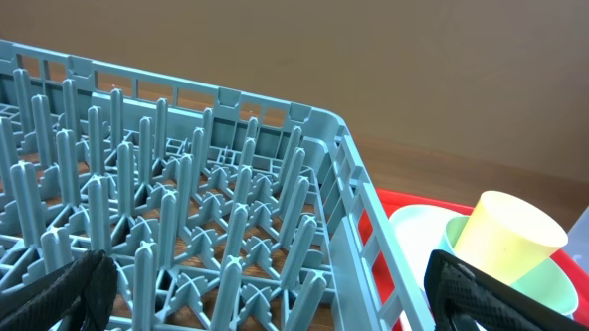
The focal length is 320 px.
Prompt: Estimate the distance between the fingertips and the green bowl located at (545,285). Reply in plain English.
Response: It measures 36.2 centimeters.

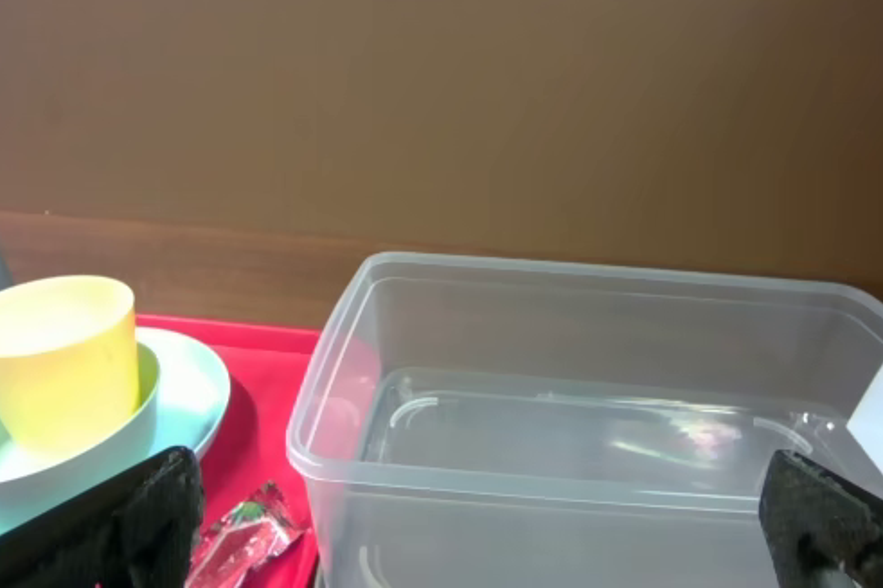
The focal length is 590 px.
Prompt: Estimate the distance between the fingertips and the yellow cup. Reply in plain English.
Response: It measures 31.4 centimeters.

